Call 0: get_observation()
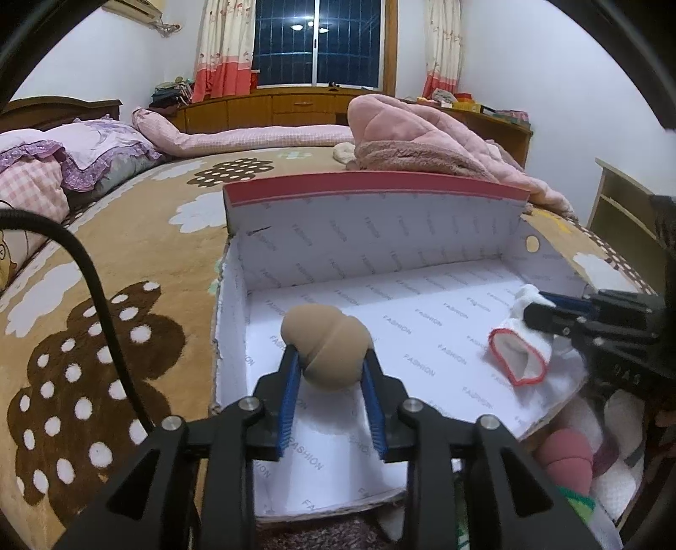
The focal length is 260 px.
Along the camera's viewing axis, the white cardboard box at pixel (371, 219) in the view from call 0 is 185 mm out.
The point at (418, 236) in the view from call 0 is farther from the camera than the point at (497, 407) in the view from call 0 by 83 mm.
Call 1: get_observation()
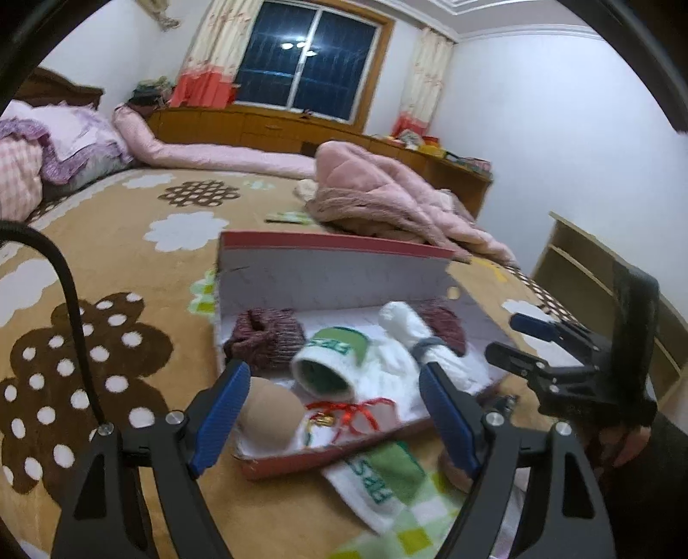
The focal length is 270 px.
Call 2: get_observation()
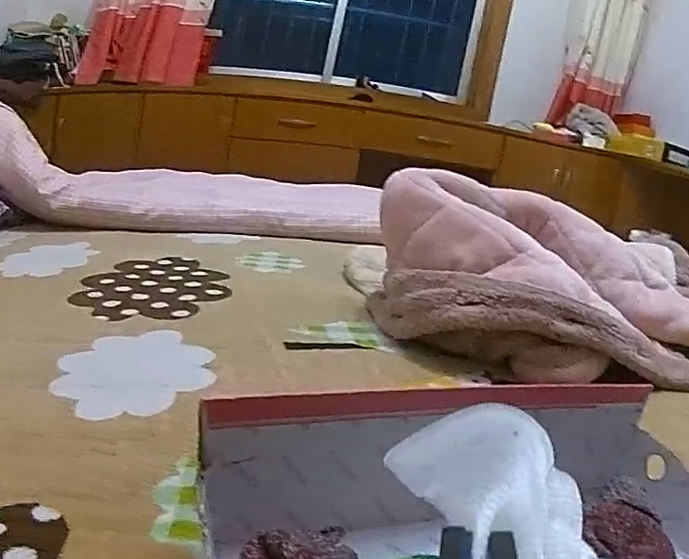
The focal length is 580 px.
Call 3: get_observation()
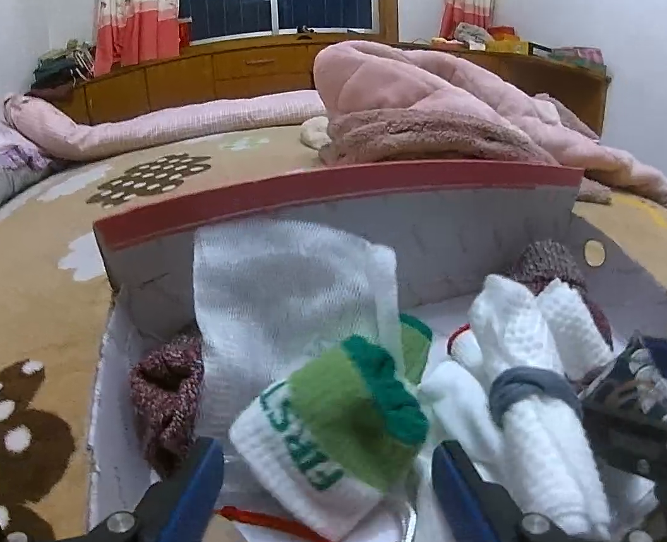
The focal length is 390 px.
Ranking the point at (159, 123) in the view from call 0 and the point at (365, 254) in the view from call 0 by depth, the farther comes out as the point at (159, 123) in the view from call 0.
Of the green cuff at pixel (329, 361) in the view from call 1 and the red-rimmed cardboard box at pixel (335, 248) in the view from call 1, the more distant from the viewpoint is the red-rimmed cardboard box.
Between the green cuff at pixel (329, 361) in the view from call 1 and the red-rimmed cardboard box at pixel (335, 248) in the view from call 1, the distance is 117 mm.
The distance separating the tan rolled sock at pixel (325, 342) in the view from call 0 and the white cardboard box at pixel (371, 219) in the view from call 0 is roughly 111 mm.
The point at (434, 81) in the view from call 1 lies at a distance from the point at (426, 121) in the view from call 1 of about 548 mm.
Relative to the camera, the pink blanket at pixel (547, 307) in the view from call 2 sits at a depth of 527 mm.
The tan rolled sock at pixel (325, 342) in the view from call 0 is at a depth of 110 mm.
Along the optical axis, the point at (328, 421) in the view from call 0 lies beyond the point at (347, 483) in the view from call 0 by 26 mm.
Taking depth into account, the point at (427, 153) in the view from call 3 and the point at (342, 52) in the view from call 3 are 185 mm apart.
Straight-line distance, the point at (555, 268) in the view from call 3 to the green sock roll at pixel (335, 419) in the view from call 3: 151 mm.
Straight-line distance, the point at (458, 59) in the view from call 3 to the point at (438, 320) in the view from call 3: 469 mm.
